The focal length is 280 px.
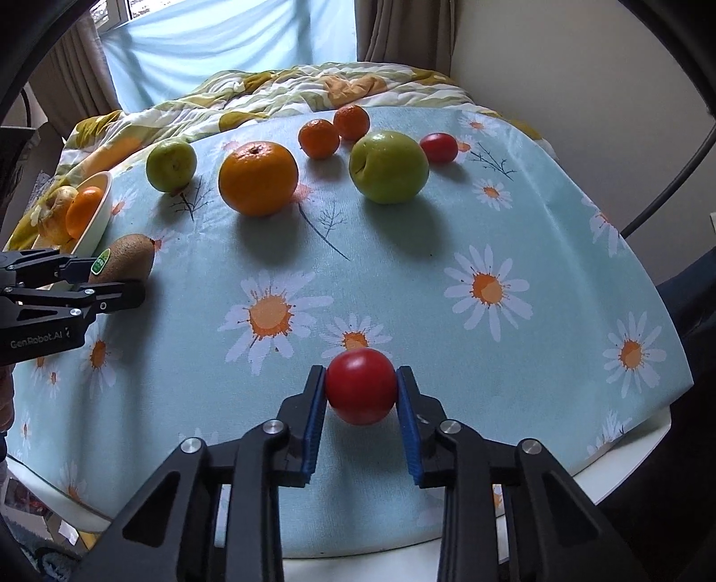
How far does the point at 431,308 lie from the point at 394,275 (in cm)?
3.1

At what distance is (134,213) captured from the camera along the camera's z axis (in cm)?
20.3

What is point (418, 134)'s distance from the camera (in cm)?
24.4

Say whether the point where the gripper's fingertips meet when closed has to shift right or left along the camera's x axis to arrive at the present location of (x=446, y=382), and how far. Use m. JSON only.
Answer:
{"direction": "right", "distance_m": 0.046}

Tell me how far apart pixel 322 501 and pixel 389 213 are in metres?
0.186

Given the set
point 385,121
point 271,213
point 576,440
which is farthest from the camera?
point 385,121

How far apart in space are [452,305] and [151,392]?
7.74 inches

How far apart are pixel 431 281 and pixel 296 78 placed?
1004mm

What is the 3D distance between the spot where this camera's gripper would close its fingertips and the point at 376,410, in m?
0.024

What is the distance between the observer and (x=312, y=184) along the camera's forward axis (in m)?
0.205

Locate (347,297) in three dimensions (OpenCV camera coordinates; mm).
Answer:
(-7, -5, 160)

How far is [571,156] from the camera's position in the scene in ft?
1.641

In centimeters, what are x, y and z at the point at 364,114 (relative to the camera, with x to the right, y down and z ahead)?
(0.6, -17.8, 21.1)

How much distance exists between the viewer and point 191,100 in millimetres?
636

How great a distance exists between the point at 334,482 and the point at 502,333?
0.126 meters

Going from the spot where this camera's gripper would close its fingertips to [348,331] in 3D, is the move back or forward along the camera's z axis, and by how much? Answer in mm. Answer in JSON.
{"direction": "forward", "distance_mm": 22}

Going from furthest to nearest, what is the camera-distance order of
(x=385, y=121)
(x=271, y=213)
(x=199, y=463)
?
(x=385, y=121)
(x=271, y=213)
(x=199, y=463)

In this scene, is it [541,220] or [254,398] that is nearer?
[254,398]

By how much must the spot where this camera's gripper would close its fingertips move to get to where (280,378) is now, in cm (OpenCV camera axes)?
(-4.3, 0.2, 1.0)

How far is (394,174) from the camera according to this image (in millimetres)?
158

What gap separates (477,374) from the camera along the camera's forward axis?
0.457ft

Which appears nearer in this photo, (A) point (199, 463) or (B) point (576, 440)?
(A) point (199, 463)

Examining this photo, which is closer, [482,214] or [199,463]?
[199,463]

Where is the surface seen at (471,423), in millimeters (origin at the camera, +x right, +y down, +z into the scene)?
(60, 62, 127)

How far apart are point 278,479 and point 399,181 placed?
0.169 meters

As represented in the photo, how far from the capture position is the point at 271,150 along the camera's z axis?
0.158 meters

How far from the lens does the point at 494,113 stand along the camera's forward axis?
43.3 centimetres
